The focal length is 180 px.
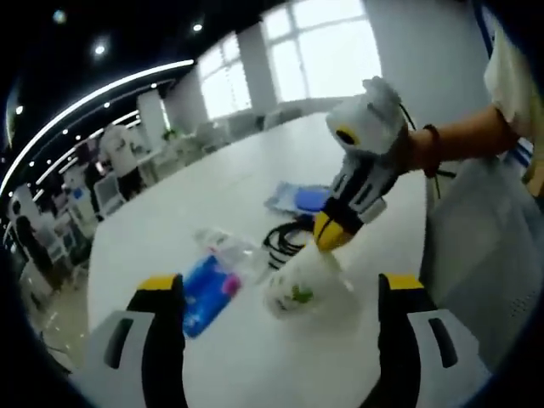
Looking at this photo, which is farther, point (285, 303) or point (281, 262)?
point (281, 262)

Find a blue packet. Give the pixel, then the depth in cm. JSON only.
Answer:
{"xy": [206, 293], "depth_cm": 24.1}

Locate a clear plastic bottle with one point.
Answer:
(232,248)

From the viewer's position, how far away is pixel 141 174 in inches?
85.69

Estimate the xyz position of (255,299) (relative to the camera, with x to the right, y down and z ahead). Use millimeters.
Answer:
(-35, 150, 239)

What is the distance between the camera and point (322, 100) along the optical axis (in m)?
2.279

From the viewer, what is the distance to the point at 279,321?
0.202m

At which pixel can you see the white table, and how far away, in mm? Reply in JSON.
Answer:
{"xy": [239, 178], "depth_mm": 650}

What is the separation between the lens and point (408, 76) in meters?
1.298

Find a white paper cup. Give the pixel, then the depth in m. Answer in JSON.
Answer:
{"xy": [299, 288], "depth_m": 0.151}

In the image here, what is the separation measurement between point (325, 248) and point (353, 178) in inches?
3.48

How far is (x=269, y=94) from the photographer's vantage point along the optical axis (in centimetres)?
273.7

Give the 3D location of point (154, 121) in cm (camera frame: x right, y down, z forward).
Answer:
(-378.8, -235.0, 414.0)

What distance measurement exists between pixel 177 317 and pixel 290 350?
172mm

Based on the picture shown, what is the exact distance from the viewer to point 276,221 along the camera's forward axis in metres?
0.393

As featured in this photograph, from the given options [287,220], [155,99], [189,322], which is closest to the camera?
[189,322]

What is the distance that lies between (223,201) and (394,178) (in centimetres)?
46.3

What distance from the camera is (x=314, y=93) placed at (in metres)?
2.291

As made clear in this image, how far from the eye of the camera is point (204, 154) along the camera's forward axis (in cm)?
254.0

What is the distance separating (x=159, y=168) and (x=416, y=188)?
10.039ft

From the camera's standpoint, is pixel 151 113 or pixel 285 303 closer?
pixel 285 303
